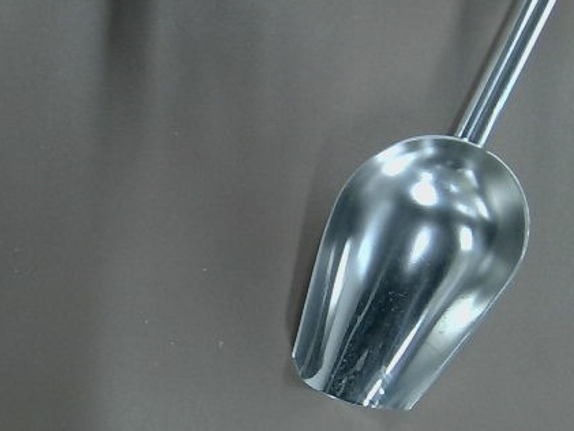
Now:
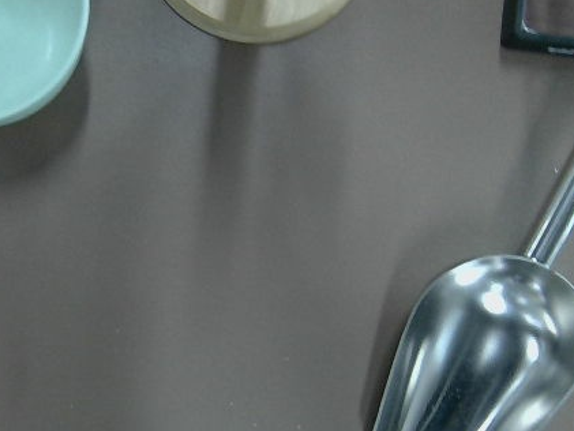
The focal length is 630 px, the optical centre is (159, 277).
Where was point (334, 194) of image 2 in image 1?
[249, 85]
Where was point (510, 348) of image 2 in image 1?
[443, 242]
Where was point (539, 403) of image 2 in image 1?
[473, 298]
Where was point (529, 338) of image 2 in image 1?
[463, 229]
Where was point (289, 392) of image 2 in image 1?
[208, 305]
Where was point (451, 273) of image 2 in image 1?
[376, 161]
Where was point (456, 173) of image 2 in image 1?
[381, 55]
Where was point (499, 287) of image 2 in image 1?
[429, 175]
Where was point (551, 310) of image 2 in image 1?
[485, 195]
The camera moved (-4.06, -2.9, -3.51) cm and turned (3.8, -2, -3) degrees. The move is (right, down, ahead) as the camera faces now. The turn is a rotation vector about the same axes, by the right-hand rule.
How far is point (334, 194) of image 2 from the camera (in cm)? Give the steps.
Same point in image 1: (249, 85)
Lens distortion: small
With the camera's turn undone = (249, 85) rotated by (-3.8, 2, 3) degrees = (279, 134)
Parallax in y = 134 - 194 = -60 px
Pixels from centre = 134 - 277 = -143 px
Depth = (focal length * move down - pixels from centre * move ahead) / parallax = (630 * (-2.9) - (-143) * (-3.51)) / (-60) = (-1827 - 501.93) / (-60) = -2328.93 / (-60) = 38.8 cm
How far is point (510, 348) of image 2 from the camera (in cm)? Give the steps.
Same point in image 1: (443, 242)
Lens distortion: small
With the camera's turn undone = (443, 242) rotated by (-3.8, 2, 3) degrees = (470, 299)
Parallax in y = 299 - 348 = -49 px
Pixels from centre = 299 - 277 = 22 px
Depth = (focal length * move down - pixels from centre * move ahead) / parallax = (630 * (-2.9) - 22 * (-3.51)) / (-49) = (-1827 - (-77.22)) / (-49) = -1749.78 / (-49) = 35.7 cm
